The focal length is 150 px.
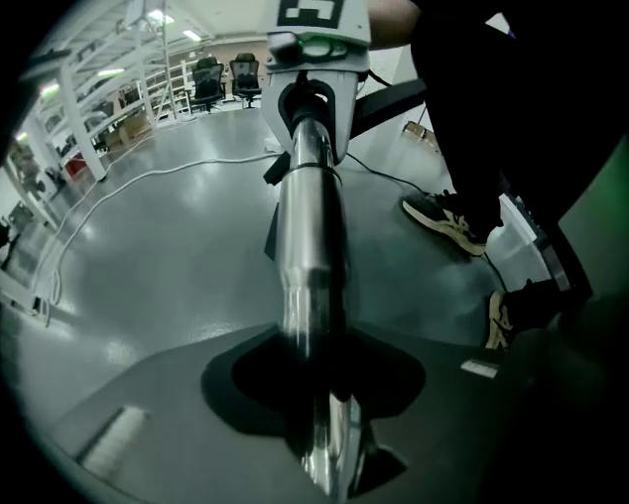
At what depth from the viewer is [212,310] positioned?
6.68 inches

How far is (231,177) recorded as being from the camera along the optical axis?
333 millimetres

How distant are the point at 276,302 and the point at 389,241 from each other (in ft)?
0.807

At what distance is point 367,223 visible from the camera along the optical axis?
1.020 feet

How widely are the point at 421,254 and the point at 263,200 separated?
358 mm

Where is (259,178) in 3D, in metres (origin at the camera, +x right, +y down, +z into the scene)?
(-0.138, -0.186, 0.341)

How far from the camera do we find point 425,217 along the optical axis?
333 mm

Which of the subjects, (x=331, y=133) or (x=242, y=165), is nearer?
(x=331, y=133)

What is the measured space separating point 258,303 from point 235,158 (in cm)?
44.5

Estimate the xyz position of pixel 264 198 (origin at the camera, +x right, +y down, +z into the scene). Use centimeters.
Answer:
(-10.6, -11.3, 30.0)

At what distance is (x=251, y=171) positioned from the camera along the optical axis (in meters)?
0.356

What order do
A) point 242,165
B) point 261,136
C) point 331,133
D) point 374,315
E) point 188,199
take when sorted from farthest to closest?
point 261,136 > point 242,165 > point 188,199 > point 374,315 > point 331,133

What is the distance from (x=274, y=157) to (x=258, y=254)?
348mm

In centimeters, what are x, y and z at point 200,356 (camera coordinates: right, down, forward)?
(-13.8, 12.8, 13.5)

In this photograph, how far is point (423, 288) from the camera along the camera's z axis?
0.790 feet

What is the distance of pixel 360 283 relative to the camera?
0.230m

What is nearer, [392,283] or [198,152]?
[392,283]

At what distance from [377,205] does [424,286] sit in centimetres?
21.9

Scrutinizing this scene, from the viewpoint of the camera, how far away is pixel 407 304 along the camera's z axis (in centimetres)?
21.9

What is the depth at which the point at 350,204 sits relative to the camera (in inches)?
13.32

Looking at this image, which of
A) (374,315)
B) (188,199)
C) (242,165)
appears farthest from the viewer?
(242,165)

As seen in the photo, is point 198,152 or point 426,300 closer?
point 426,300

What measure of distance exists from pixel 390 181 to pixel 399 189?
0.145 ft
